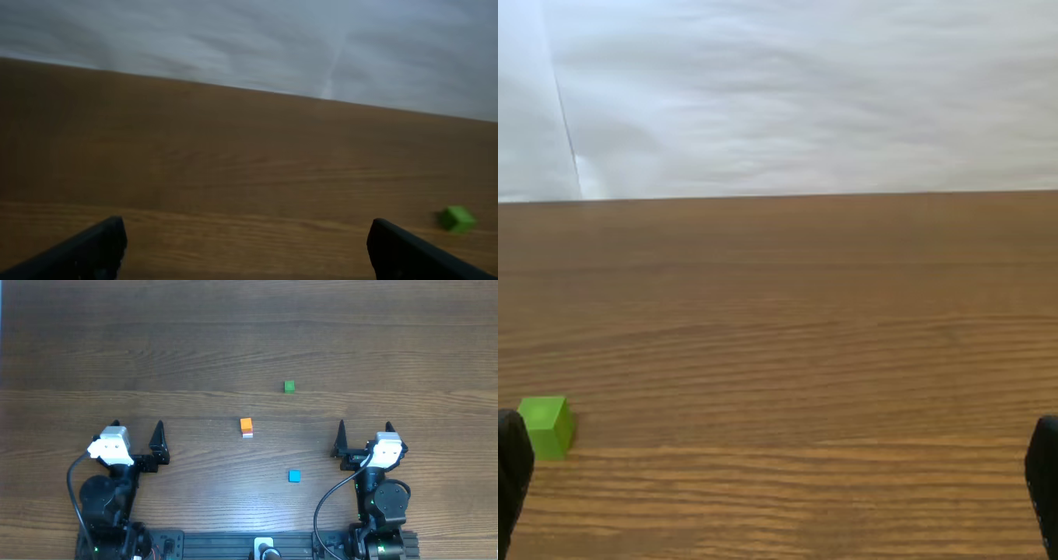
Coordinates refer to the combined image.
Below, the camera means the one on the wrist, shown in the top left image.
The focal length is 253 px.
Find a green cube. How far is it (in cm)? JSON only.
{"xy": [456, 219], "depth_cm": 35.1}
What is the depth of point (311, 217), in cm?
34.0
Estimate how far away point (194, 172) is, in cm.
37.8
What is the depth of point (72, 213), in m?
0.293
